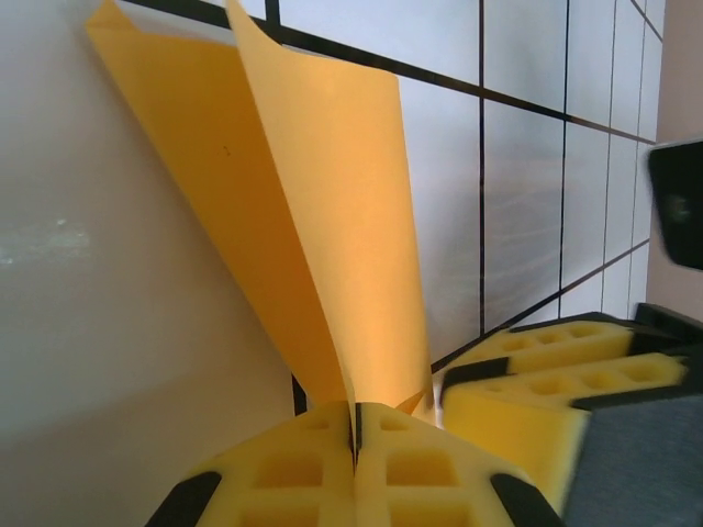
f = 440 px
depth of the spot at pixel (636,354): 13.9 centimeters
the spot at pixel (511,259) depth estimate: 20.0 centimeters
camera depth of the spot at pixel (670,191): 13.9 centimeters
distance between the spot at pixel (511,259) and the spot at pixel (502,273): 1.1 centimeters
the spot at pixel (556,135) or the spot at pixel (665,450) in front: the spot at pixel (665,450)
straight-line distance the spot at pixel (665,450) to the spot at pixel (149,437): 11.5 centimeters
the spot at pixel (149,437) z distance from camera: 8.3 centimeters
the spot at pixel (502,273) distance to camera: 19.4 centimeters
